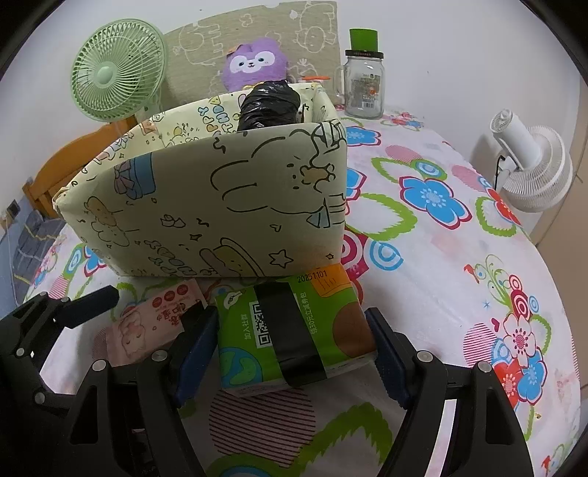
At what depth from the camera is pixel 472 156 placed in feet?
1.654

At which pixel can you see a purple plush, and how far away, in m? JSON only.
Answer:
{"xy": [257, 62], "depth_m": 0.320}

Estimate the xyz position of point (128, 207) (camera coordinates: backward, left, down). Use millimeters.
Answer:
(-96, 87, -24)

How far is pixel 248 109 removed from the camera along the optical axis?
135mm

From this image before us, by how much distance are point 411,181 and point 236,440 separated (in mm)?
268

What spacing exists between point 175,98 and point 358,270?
1.997ft

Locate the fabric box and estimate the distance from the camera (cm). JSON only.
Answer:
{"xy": [220, 205], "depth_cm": 9.9}

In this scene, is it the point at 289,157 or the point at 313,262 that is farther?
the point at 313,262

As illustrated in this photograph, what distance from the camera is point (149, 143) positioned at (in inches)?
7.54

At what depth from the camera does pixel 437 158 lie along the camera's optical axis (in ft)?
0.824

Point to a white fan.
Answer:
[533,172]

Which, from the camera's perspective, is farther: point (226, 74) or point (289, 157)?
point (226, 74)

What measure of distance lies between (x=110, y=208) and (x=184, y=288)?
0.076 metres

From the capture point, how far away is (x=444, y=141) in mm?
296

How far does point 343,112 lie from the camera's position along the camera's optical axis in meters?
0.399

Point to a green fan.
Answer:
(114, 73)

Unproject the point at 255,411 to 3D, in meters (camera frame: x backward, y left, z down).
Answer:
(-0.097, 0.020, 0.085)

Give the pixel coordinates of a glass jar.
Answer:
[364, 91]

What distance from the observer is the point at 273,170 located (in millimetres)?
85

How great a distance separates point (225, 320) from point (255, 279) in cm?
5.0

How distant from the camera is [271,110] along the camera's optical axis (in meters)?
0.134

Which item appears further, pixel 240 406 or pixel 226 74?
pixel 226 74

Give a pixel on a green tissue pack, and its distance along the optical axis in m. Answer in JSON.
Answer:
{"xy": [294, 330], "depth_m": 0.098}
